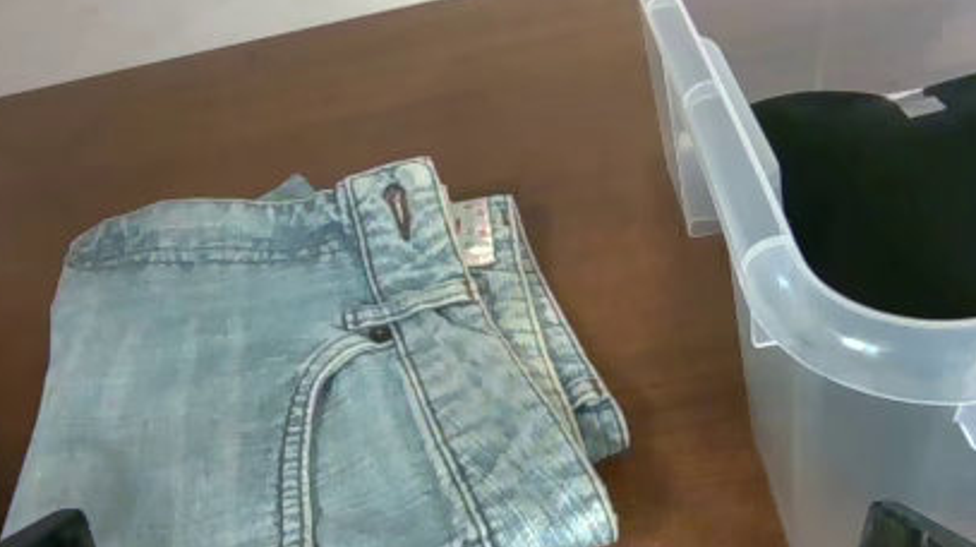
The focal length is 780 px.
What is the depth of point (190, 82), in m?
0.59
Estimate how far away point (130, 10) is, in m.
0.61
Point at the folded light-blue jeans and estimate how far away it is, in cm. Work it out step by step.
Position in the image: (317, 416)
Edge pixels: (16, 494), (604, 392)
Size in pixels = sqrt((604 - 16)^2 + (494 - 392)^2) = 597 px
Actual size ≈ 20.5 cm
Depth = focal length * actual size / size in pixels = 780 * 20.5 / 597 = 26.8 cm
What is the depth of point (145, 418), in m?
0.28
